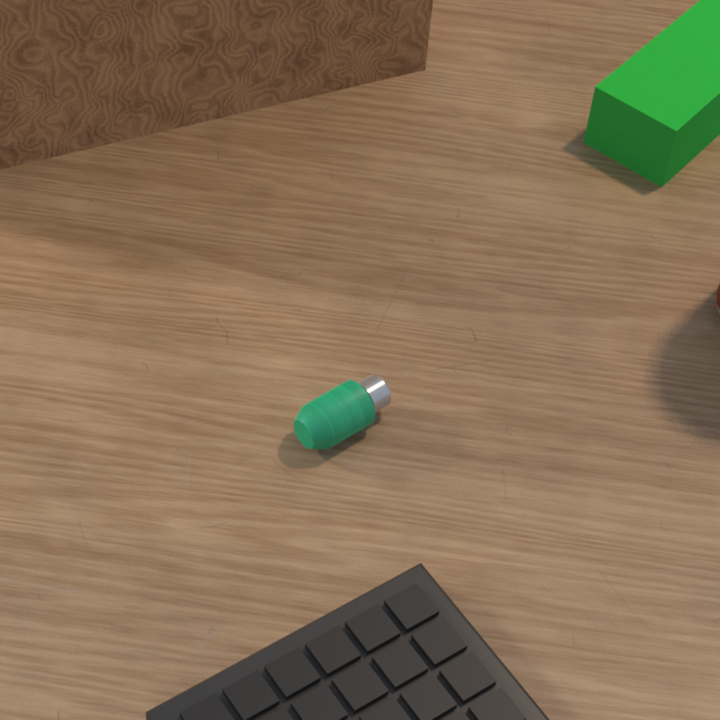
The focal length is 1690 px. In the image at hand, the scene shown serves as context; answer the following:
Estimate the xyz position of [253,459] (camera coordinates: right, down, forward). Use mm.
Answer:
(-47, 44, 744)

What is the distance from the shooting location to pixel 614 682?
0.680m

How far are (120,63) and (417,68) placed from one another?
17.5 cm

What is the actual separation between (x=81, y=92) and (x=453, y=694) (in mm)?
367

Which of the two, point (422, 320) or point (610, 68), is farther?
point (610, 68)

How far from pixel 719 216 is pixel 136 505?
0.342 m

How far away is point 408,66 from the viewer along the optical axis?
921 millimetres

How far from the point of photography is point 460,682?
656 mm

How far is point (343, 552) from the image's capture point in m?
0.714

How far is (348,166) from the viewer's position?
873 millimetres

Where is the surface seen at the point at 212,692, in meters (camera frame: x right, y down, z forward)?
(-0.057, 0.128, 0.651)

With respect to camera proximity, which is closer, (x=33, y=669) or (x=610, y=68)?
(x=33, y=669)

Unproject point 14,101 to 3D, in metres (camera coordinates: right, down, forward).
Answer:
(-0.170, -0.127, 0.829)

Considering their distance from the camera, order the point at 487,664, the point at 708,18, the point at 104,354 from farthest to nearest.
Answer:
the point at 708,18 → the point at 104,354 → the point at 487,664

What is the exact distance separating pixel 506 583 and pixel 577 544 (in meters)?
0.038

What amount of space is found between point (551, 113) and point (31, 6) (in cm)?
28.6

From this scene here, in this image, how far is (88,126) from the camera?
2.821 feet

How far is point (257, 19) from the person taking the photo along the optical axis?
85.4 centimetres

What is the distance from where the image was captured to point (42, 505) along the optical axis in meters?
0.721

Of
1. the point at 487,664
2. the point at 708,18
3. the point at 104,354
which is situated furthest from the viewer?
the point at 708,18

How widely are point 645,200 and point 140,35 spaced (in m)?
0.270

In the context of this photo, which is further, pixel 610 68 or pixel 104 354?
pixel 610 68

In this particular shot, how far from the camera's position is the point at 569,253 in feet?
2.757
